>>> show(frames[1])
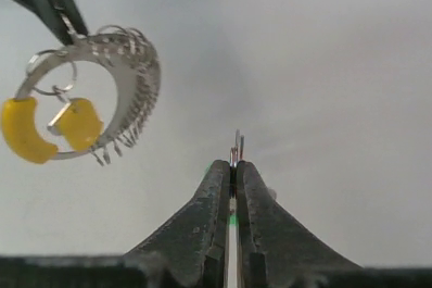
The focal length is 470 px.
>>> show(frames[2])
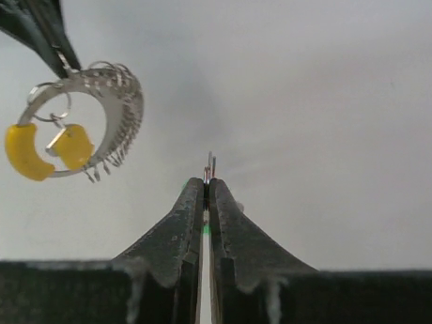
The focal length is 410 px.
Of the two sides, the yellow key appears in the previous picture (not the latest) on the left.
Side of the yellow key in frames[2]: left.
